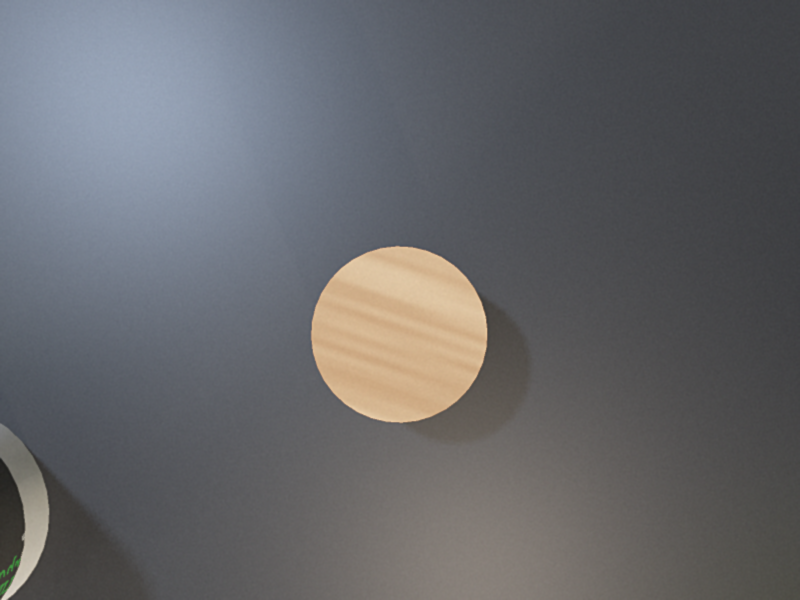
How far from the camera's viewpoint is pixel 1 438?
22.9 centimetres

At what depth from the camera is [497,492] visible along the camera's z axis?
236 mm

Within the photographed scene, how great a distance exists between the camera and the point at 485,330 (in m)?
0.196

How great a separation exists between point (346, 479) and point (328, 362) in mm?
53

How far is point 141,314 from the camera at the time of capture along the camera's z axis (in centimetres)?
23.6

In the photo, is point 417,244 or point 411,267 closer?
point 411,267

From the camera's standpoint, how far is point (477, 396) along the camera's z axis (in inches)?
9.29

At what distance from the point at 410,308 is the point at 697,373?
0.090 meters

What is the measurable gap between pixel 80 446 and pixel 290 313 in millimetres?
68

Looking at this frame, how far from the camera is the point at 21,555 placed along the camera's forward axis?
22.1 cm

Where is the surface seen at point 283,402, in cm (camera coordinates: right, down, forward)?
(-3.2, 2.8, 23.6)

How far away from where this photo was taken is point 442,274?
0.641 feet

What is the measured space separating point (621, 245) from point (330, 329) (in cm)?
8.8

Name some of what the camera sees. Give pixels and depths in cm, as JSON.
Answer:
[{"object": "cylinder", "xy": [399, 334], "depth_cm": 19.6}]

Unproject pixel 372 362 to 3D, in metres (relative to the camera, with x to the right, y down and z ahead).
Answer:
(-0.006, 0.014, 0.196)

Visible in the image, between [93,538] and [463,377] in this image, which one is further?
[93,538]

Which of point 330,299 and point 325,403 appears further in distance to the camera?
point 325,403

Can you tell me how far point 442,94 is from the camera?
0.771ft
